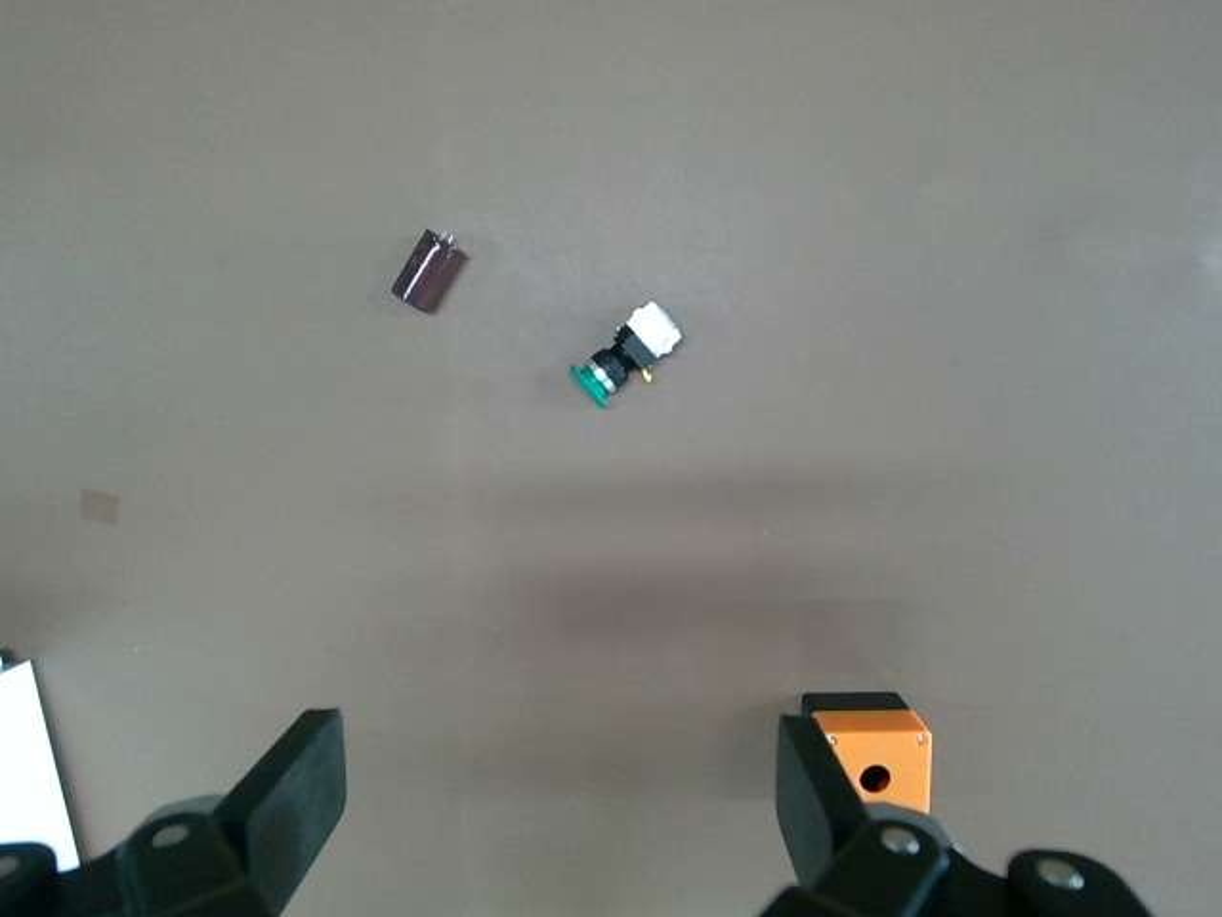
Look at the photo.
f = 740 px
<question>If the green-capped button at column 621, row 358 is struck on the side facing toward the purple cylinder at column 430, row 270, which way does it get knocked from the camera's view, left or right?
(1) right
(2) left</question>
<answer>1</answer>
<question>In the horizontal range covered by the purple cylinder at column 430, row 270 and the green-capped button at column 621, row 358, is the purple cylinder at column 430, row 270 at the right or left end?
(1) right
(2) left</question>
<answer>2</answer>
